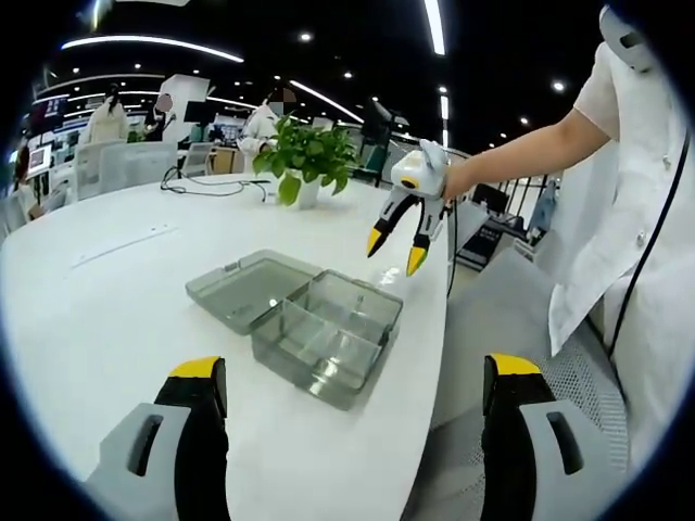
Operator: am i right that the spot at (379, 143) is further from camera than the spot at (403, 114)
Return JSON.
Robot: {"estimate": false}
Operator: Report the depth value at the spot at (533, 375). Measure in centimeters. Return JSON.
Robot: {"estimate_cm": 6.9}
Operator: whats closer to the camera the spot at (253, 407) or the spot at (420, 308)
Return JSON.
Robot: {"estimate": "spot at (253, 407)"}
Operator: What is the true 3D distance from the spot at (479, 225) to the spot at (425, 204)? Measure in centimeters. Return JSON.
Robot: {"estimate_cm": 92.4}
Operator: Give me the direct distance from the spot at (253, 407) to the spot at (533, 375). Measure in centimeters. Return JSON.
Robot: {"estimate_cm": 20.3}
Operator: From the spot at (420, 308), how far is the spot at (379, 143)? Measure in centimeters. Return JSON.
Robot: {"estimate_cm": 196.1}
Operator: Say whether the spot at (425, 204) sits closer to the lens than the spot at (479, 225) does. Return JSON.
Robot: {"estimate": true}
